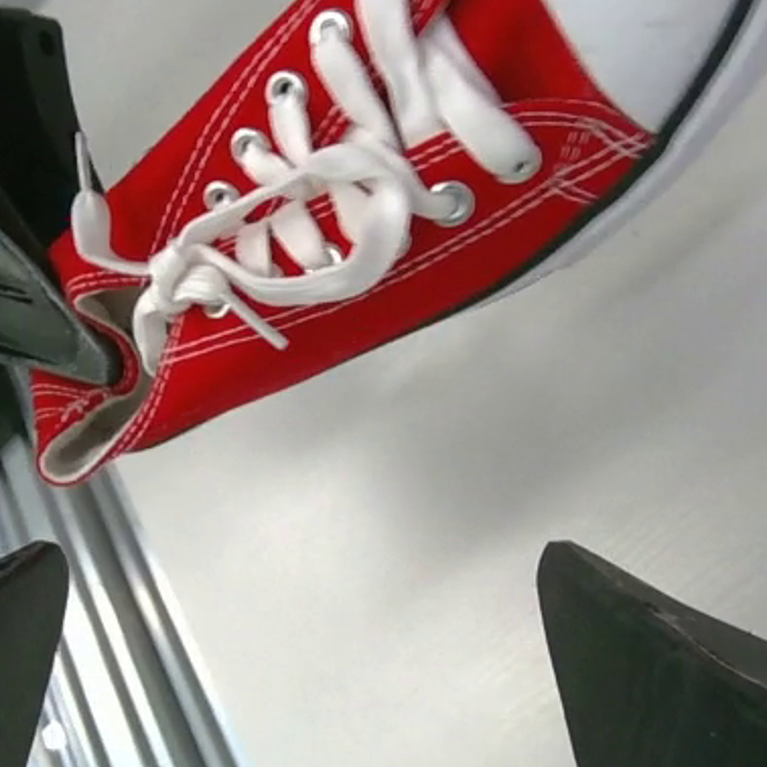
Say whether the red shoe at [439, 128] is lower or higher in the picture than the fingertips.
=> The red shoe at [439, 128] is higher in the picture.
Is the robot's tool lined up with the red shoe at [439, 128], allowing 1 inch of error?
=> nope
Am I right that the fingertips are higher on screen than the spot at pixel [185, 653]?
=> Yep.
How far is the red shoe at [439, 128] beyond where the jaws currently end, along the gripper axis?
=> Moving straight along its axis, the tool tip reaches the level of the red shoe at [439, 128] after 7.6 centimetres.
